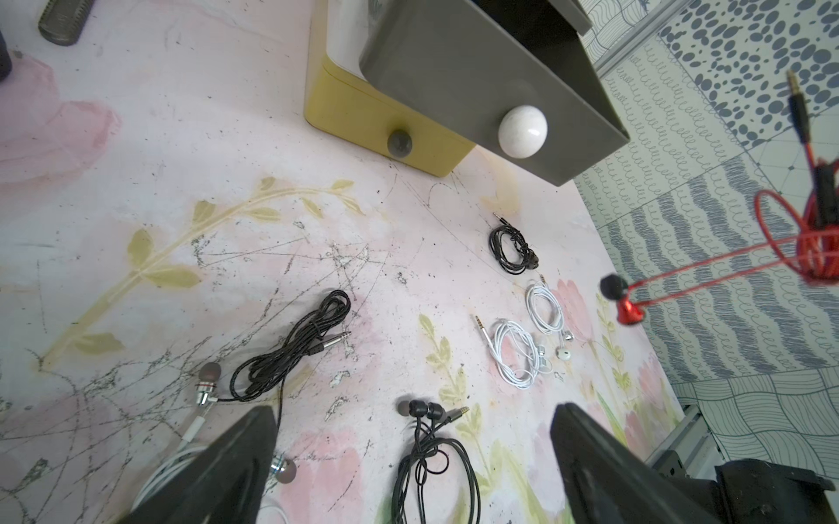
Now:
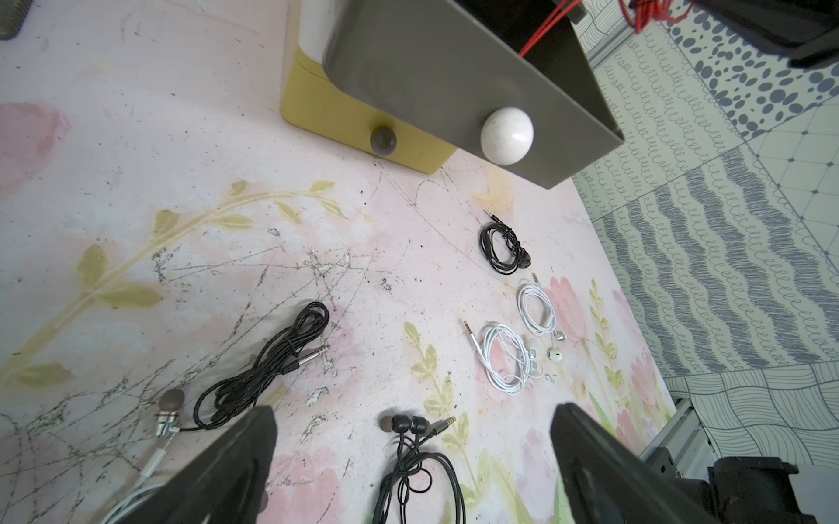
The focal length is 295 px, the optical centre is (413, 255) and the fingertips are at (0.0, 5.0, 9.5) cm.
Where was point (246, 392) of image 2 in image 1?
[277, 369]
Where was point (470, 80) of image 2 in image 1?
[490, 79]
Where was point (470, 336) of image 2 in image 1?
[482, 331]
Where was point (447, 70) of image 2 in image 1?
[471, 70]
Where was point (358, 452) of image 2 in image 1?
[377, 433]
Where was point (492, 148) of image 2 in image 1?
[509, 142]
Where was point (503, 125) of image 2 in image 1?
[519, 121]
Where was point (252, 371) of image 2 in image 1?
[282, 350]
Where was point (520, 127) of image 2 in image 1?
[535, 123]
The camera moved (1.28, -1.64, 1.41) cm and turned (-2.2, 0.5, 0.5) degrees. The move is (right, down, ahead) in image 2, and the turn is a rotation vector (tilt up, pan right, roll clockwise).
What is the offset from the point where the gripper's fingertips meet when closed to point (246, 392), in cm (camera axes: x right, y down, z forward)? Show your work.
In image 1: (277, 369)
Lens distortion: small
With the camera's turn undone = (277, 369) rotated by (2.2, -0.5, -0.5) degrees = (277, 358)
Shift in y = 358 − 392 = -34 px
Pixels from centre = 358 − 255 = 103 px
Depth = (focal length × move down − pixels from centre × move ahead) ÷ shift = (295 × (-1.64) − 103 × 1.41) ÷ (-34) = (-483.8 − 145.23) ÷ (-34) = -629.03 ÷ (-34) = 18.5 cm
Right of the camera ≈ -10.5 cm
Down from the camera ≈ 8.1 cm
From the fingertips = (right, down, depth) − fingertips = (-10.5, 8.1, 18.5) − (0.0, 5.0, 9.5) = (-10.5, 3.1, 9.0) cm
Between the fingers? no
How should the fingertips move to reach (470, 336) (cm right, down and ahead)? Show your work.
In image 1: (482, 331)
Lens distortion: small
With the camera's turn undone = (482, 331) rotated by (2.2, -0.5, -0.5) degrees = (479, 318)
Shift in y = 318 − 336 = -18 px
Pixels from centre = 318 − 255 = 63 px
Depth = (focal length × move down − pixels from centre × move ahead) ÷ shift = (295 × (-1.64) − 63 × 1.41) ÷ (-18) = (-483.8 − 88.83) ÷ (-18) = -572.63 ÷ (-18) = 31.8 cm
Right of the camera ≈ 6.1 cm
Down from the camera ≈ 8.2 cm
From the fingertips = (right, down, depth) − fingertips = (6.1, 8.2, 31.8) − (0.0, 5.0, 9.5) = (6.1, 3.2, 22.3) cm
Between the fingers? no
